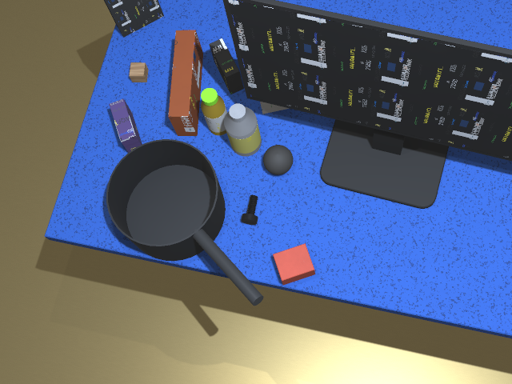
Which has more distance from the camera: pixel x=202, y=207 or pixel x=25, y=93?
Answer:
pixel x=25, y=93
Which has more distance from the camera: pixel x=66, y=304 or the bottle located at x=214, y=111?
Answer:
pixel x=66, y=304
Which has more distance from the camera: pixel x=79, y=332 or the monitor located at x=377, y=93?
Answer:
pixel x=79, y=332
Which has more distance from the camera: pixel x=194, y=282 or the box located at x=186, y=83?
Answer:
pixel x=194, y=282
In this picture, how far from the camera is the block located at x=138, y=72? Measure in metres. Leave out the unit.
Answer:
1.47
